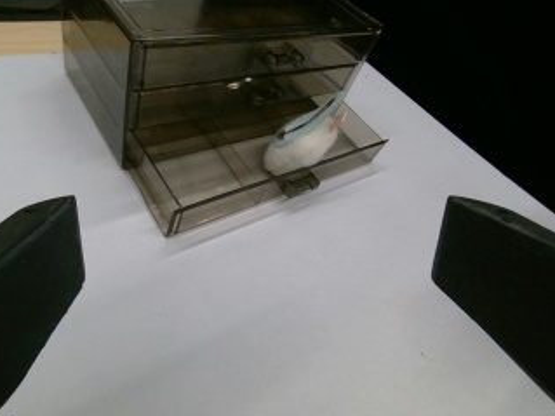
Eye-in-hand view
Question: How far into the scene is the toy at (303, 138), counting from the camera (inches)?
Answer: about 11.3 inches

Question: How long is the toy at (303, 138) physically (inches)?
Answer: about 2.9 inches

